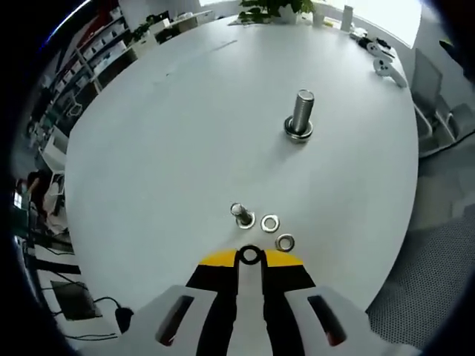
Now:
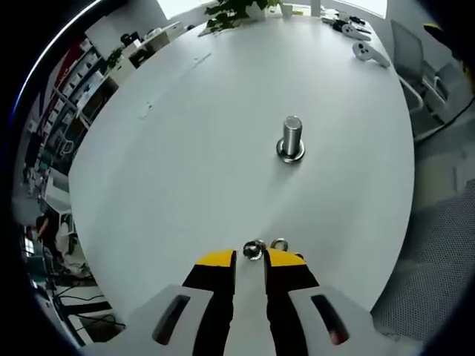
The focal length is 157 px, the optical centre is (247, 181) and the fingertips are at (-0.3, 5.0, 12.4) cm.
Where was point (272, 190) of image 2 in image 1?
[272, 167]
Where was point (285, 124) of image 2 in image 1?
[298, 95]
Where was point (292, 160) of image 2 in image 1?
[299, 136]
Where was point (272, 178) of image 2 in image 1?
[275, 153]
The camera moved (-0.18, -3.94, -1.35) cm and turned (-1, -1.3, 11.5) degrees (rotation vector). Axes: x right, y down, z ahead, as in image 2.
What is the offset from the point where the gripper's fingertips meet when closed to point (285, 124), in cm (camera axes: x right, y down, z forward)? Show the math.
In image 1: (298, 95)
Lens distortion: too large to triangulate
Estimated depth ≈ 14.1 cm
Right of the camera ≈ 3.6 cm
Down from the camera ≈ -5.4 cm
From the fingertips = (right, down, depth) - fingertips = (3.6, -5.4, 14.1) - (-0.3, 5.0, 12.4) = (3.9, -10.4, 1.7) cm
Between the fingers? no
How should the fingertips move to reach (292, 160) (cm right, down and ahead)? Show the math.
In image 1: (299, 136)
Lens distortion: too large to triangulate
Estimated depth ≈ 18.3 cm
Right of the camera ≈ 5.4 cm
Down from the camera ≈ -2.5 cm
From the fingertips = (right, down, depth) - fingertips = (5.4, -2.5, 18.3) - (-0.3, 5.0, 12.4) = (5.7, -7.5, 5.9) cm
Between the fingers? no
